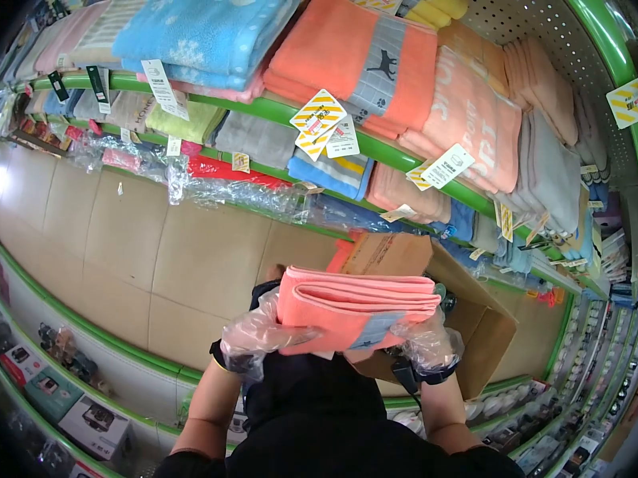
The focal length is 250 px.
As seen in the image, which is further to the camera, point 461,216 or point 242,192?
point 242,192

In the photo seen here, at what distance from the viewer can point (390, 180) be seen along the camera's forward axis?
499mm

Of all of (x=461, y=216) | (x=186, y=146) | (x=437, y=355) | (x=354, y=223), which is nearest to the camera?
(x=437, y=355)

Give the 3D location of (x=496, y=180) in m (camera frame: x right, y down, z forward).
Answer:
(0.249, -0.082, 0.275)

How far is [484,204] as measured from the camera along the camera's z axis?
0.37 metres

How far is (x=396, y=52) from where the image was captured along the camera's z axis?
0.23 m

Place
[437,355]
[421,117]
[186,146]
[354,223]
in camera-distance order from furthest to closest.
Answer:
[354,223] > [186,146] > [437,355] > [421,117]

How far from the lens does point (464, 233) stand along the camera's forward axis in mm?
656

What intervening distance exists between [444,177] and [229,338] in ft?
1.16

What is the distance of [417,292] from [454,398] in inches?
9.24

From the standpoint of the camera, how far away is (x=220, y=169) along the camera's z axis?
2.436ft

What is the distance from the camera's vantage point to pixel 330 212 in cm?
87.5

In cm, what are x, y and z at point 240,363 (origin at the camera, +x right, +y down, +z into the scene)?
(-10.4, 16.2, 28.2)

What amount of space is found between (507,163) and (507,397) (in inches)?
102.31

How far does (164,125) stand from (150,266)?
0.99 metres

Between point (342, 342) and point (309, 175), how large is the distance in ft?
1.22

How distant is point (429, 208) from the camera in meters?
0.50

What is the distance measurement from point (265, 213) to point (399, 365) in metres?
0.70

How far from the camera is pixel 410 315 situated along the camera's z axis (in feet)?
0.84

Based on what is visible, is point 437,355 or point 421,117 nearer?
point 421,117

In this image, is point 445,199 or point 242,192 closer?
point 445,199

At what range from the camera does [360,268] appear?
74.4 centimetres

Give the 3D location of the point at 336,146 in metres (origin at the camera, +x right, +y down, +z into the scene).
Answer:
(0.020, -0.110, 0.278)
